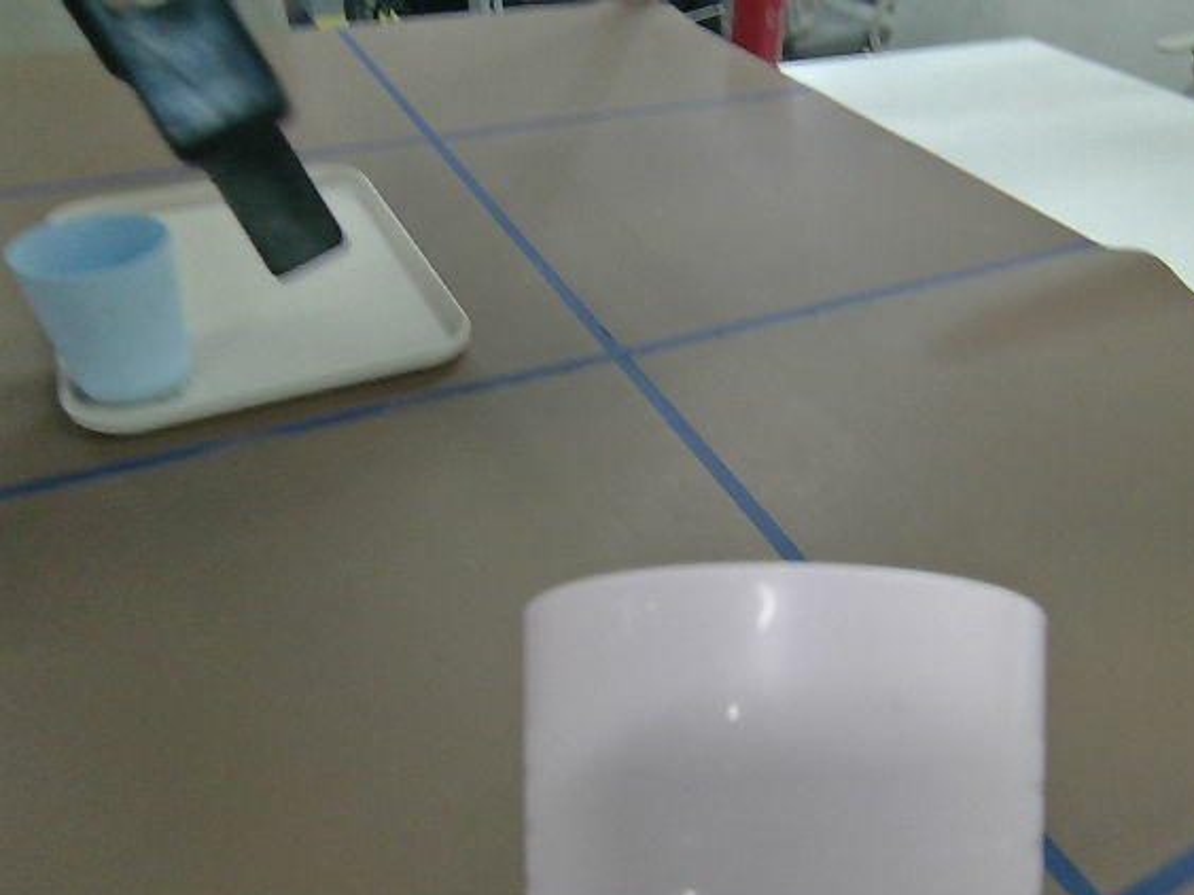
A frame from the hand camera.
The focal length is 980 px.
(1) Figure out the length of the pale-blue IKEA cup located at (x=81, y=274). Answer in centimetres. Roughly is fine.
Solution: 11 cm
(2) Tell me: the pale-blue IKEA cup located at (x=81, y=274) or the white plastic cup located at (x=785, y=758), which is nearer the camera?
Solution: The white plastic cup
